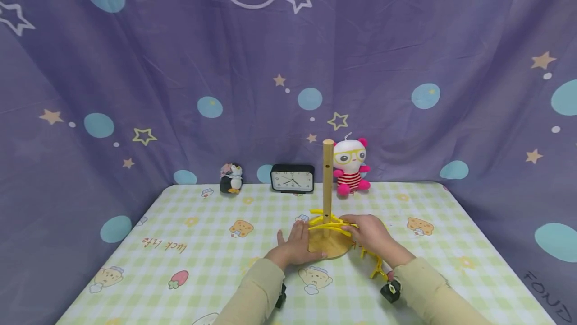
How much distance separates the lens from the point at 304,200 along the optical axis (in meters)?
0.701

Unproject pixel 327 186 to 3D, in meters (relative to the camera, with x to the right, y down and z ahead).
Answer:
(0.069, 0.056, 0.452)

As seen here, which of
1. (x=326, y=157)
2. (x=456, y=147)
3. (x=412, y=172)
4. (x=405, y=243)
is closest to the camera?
(x=326, y=157)

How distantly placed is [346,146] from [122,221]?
2.326 feet

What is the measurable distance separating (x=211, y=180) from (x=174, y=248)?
295 mm

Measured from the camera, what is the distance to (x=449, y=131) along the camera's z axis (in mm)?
608

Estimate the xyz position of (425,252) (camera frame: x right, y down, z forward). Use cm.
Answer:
(32.4, 24.9, 53.4)

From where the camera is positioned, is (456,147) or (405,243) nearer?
(405,243)

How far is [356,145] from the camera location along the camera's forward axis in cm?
67.2

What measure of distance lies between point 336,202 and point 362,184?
10.6 cm

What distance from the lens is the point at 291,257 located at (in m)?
0.461

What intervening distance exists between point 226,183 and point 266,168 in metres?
0.151

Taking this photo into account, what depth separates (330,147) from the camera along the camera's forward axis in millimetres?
381

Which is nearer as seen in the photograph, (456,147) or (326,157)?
(326,157)

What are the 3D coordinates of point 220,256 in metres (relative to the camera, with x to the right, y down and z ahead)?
(-0.193, 0.270, 0.560)

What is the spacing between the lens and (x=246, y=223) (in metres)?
0.641

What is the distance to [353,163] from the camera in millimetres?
669

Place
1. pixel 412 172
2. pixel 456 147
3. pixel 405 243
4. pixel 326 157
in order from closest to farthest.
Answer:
pixel 326 157
pixel 405 243
pixel 456 147
pixel 412 172

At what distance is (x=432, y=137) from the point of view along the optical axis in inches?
24.97

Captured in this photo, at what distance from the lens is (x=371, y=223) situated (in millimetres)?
461

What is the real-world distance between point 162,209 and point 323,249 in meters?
0.536

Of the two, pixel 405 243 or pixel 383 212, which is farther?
pixel 383 212

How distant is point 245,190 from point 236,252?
0.815ft
